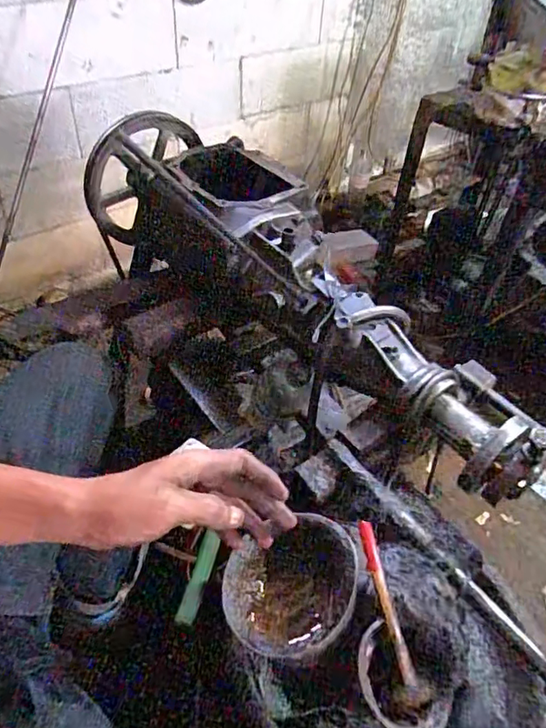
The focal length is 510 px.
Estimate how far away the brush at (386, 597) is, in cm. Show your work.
Edges: (361, 520), (412, 692)
Real size across the line of sight ≈ 14.8 cm
Size in pixels = sqrt((412 - 361)^2 + (692 - 520)^2) = 179 px
Distance = focal length * real size / size in pixels = 510 * 14.8 / 179 = 42.2 cm
